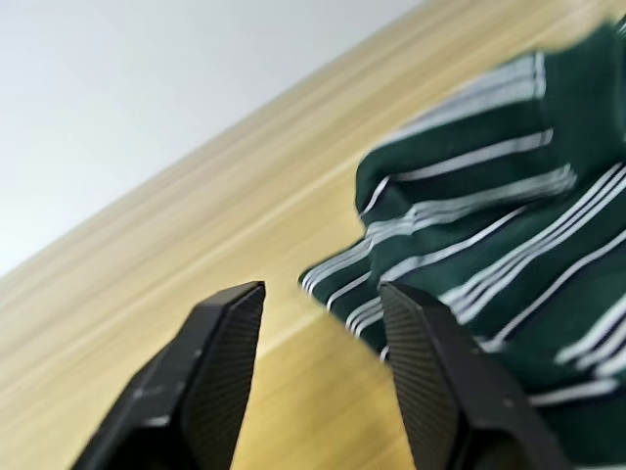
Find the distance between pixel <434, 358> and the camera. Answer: 6 cm
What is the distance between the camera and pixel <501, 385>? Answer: 5 cm
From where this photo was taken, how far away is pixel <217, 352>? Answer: 6 cm
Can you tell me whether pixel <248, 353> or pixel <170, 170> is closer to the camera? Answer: Pixel <248, 353>
